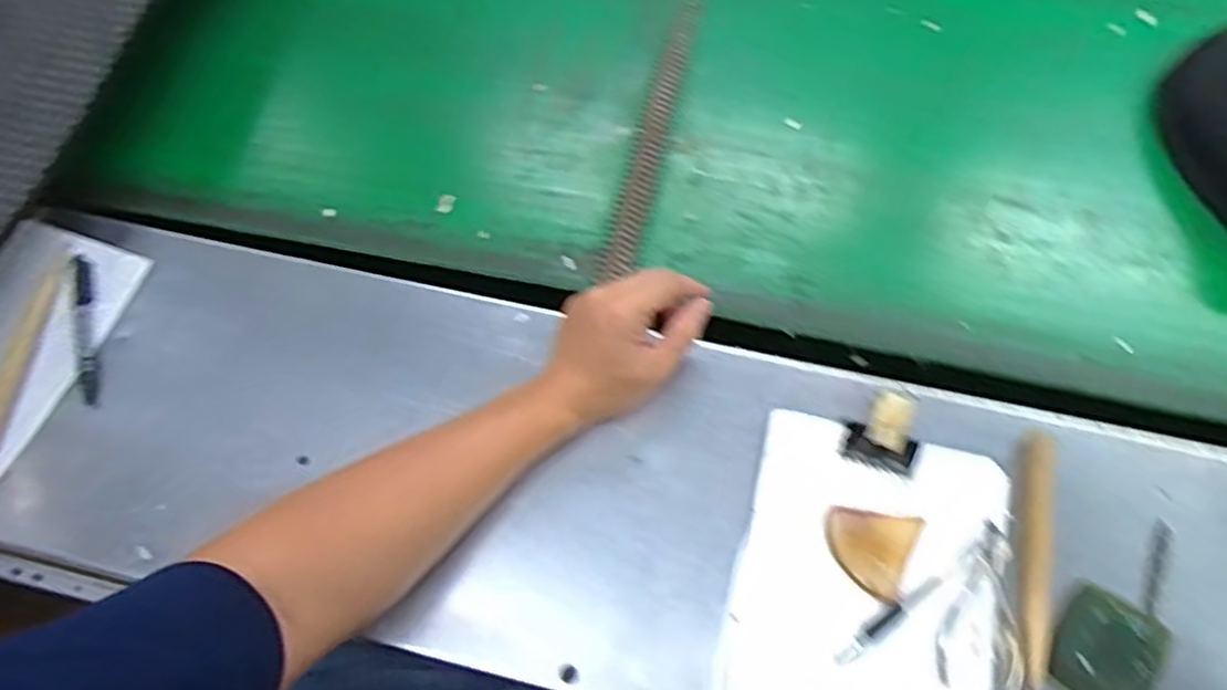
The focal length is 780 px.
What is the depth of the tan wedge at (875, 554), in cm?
49.0
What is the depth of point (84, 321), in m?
0.57
